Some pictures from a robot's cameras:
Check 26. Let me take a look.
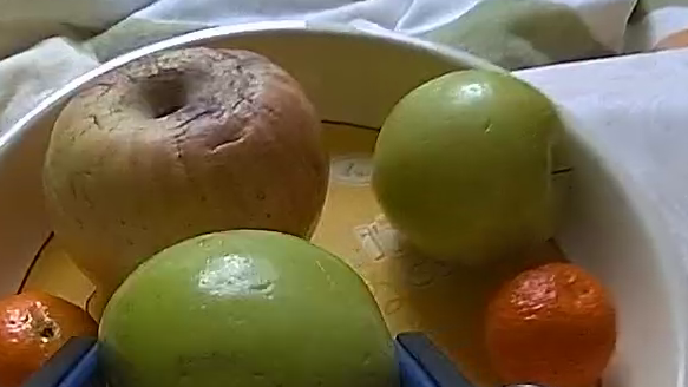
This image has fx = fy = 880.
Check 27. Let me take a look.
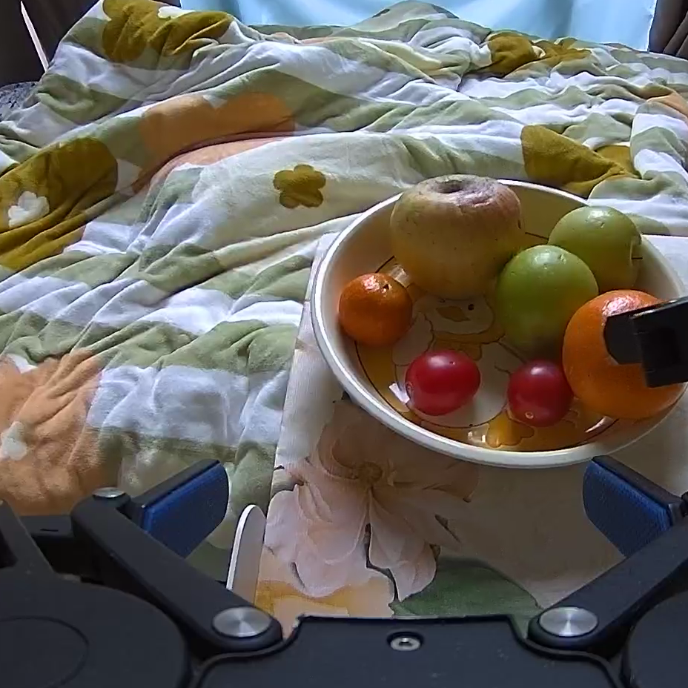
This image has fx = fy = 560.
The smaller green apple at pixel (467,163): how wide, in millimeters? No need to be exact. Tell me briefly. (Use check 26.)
Close to 49 millimeters.
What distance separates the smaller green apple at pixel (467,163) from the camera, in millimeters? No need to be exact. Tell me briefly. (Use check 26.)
Roughly 215 millimeters.
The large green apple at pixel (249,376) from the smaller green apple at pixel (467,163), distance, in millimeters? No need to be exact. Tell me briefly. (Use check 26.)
Around 114 millimeters.
